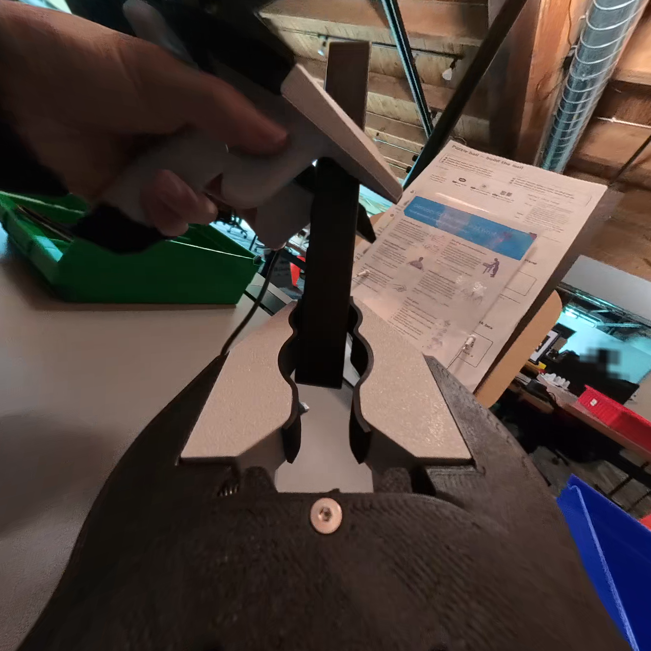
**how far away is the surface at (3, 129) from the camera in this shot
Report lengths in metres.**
~0.114 metres

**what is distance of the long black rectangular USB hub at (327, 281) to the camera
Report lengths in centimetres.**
~12.1 centimetres

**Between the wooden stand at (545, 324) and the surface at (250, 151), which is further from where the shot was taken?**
the wooden stand at (545, 324)

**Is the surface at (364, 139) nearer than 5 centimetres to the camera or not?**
no

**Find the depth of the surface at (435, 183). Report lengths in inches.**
~20.4 inches

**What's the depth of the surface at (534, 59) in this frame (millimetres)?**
~2225 millimetres

